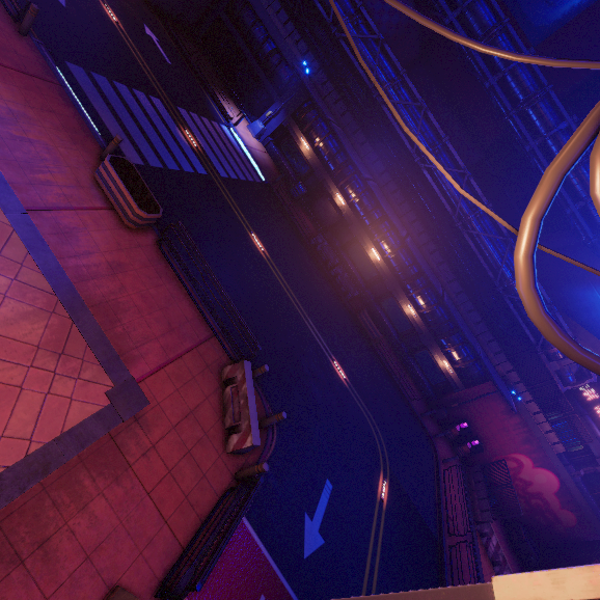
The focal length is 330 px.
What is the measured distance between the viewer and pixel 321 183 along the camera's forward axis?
26154mm

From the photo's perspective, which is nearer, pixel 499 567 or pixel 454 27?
pixel 499 567

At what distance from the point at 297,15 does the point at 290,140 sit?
8.10 meters

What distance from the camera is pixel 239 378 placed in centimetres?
1005

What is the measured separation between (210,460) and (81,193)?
27.3 feet

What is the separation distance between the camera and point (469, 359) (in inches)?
1008

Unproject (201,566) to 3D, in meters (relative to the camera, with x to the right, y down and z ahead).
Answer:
(-2.18, 5.87, 7.40)

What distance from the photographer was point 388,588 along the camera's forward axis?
12.2m

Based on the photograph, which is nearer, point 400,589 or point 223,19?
point 400,589

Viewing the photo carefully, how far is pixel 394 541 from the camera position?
14.0 meters

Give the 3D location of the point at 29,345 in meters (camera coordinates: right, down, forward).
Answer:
(-5.45, 0.90, 6.51)

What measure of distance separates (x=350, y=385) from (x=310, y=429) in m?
5.29

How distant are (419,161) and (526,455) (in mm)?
22816

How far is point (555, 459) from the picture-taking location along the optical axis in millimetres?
24881

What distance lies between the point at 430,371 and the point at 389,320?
17.2 ft

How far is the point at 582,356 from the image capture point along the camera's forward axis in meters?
3.87

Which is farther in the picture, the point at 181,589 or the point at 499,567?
the point at 499,567

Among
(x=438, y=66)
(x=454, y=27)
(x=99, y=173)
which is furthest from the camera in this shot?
(x=438, y=66)

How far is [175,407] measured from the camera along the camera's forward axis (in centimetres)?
854

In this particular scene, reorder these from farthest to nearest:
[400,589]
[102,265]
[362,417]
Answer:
[362,417]
[400,589]
[102,265]

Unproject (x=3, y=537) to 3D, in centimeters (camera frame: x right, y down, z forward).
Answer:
(-457, 364, 503)

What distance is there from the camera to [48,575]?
5237 millimetres

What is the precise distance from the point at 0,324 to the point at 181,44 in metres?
24.9
